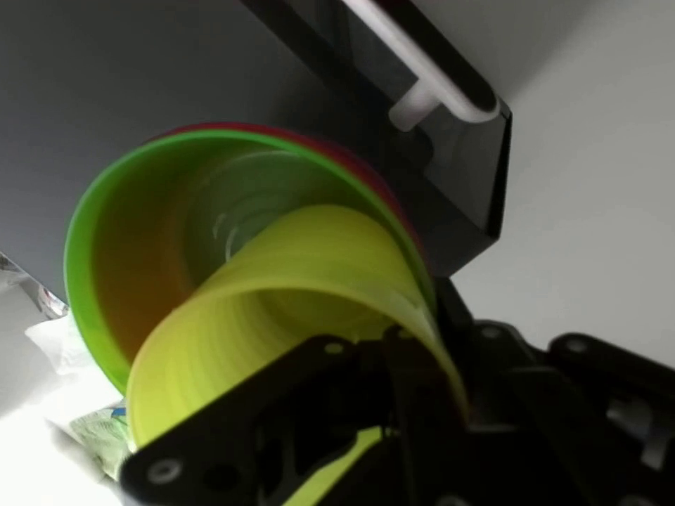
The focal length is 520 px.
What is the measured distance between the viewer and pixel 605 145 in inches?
15.10

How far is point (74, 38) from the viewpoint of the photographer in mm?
229

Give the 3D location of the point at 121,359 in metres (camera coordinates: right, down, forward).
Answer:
(-0.079, 0.039, 0.187)

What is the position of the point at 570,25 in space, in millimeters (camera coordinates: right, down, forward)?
(158, -155, 356)

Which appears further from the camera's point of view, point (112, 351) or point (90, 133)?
point (90, 133)

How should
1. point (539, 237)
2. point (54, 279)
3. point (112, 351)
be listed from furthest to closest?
point (539, 237)
point (54, 279)
point (112, 351)

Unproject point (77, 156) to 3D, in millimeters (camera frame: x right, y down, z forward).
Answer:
(-131, -49, 258)

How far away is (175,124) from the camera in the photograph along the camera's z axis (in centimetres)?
24.0

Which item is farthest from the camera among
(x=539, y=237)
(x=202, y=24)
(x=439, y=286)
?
(x=539, y=237)

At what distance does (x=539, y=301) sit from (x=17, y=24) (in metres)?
0.41

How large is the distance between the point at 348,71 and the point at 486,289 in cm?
28.2

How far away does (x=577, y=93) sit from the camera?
14.70 inches

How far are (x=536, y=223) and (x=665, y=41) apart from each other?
149mm

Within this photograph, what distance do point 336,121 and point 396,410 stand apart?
15.6 centimetres

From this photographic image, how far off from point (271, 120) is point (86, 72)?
0.295 ft

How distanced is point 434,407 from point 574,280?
1.265ft

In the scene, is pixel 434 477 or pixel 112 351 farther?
pixel 112 351

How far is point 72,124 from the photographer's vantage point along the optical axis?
250 mm

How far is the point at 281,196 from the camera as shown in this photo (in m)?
0.21

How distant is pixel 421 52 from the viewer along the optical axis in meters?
0.19

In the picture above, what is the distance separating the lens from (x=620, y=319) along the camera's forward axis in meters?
0.44

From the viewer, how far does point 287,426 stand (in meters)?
0.11

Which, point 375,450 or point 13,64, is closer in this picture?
point 375,450
